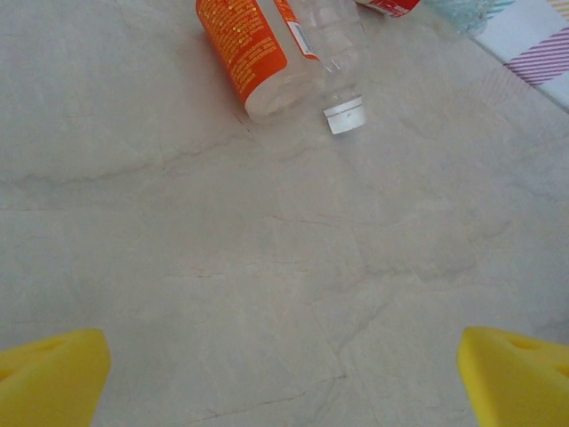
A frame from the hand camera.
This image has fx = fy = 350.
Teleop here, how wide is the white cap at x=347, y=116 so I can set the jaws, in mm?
Just about 28 mm.

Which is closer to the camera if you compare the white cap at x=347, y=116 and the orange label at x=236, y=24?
The orange label is closer.

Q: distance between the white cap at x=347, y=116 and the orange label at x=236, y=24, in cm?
I'd say 10.8 cm.

